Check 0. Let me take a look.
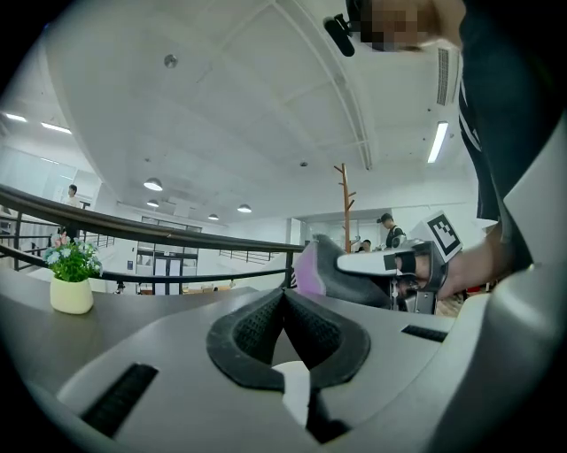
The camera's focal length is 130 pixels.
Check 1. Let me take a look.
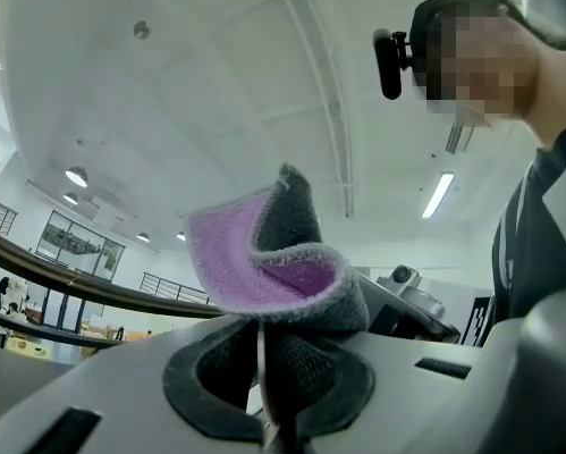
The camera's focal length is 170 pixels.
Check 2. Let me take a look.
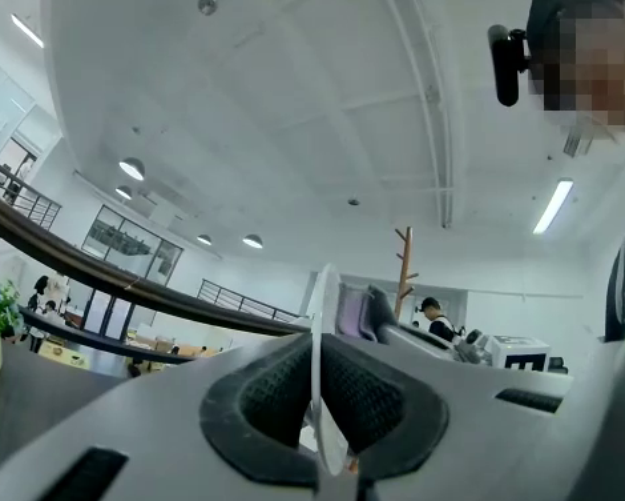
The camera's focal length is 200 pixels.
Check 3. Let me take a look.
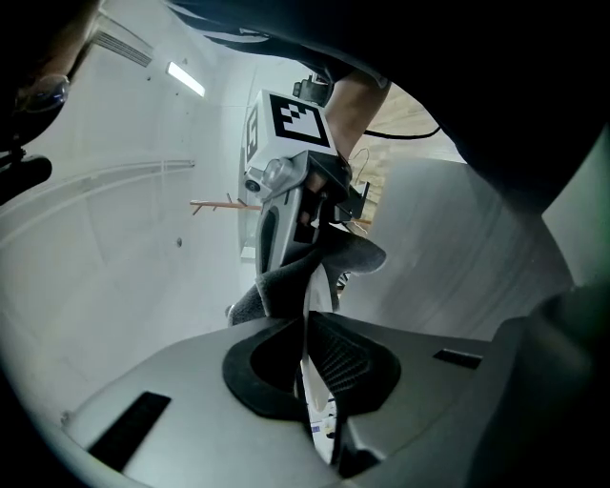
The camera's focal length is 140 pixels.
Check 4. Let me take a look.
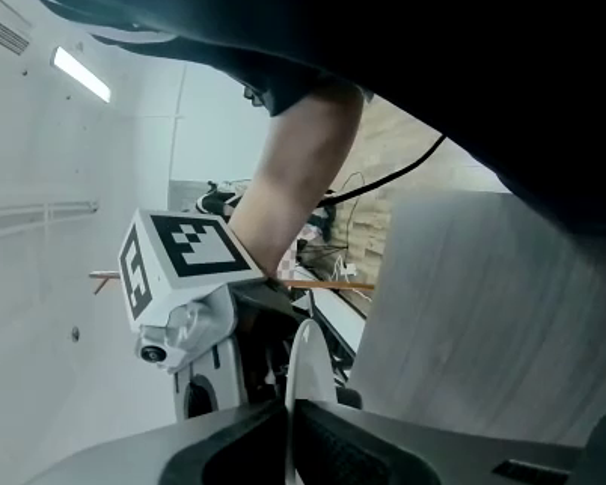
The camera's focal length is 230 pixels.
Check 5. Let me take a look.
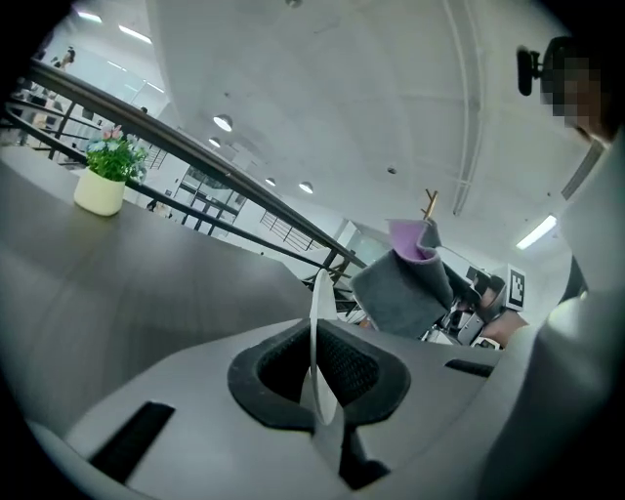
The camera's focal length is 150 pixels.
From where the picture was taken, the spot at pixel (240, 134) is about 4.74m away.
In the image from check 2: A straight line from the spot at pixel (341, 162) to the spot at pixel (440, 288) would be 3.03m long.
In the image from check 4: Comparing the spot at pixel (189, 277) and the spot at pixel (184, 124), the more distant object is the spot at pixel (184, 124).
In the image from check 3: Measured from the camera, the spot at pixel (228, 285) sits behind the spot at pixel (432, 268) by 4.49m.
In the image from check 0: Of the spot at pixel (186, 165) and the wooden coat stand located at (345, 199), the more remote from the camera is the spot at pixel (186, 165).
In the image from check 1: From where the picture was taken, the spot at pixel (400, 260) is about 3.50m away.
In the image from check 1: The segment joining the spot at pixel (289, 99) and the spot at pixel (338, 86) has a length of 0.77m.
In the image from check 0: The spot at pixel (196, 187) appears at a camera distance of 5.22m.
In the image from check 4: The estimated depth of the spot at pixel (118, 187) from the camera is 3.14m.
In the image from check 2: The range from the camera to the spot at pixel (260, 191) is 4.91m.
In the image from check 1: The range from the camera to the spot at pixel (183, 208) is 5.09m.
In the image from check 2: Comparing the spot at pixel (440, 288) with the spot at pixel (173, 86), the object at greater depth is the spot at pixel (440, 288).
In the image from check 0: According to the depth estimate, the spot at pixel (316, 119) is 2.41m from the camera.
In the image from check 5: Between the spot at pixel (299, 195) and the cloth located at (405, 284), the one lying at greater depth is the spot at pixel (299, 195).
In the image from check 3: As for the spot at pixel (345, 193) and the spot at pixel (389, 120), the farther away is the spot at pixel (389, 120).
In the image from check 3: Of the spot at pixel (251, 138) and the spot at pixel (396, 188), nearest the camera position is the spot at pixel (251, 138).
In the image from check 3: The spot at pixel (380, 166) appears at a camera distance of 1.57m.
